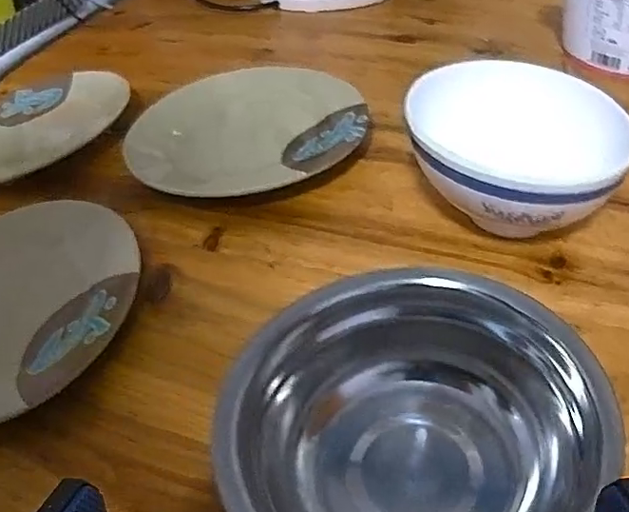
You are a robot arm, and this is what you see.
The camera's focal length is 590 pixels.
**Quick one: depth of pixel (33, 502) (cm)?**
19.9

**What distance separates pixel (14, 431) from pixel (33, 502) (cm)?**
3.7

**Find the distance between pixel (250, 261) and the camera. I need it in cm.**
28.5

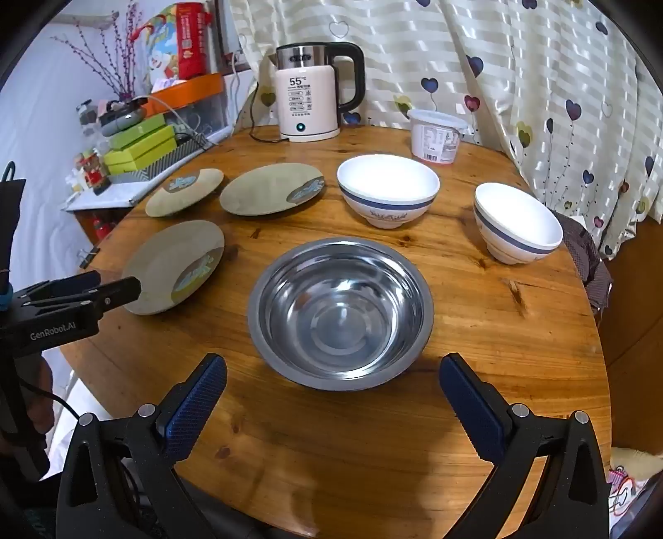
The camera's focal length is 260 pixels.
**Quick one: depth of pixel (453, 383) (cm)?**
8.8

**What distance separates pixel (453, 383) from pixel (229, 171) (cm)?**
48.5

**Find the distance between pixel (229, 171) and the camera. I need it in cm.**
42.5

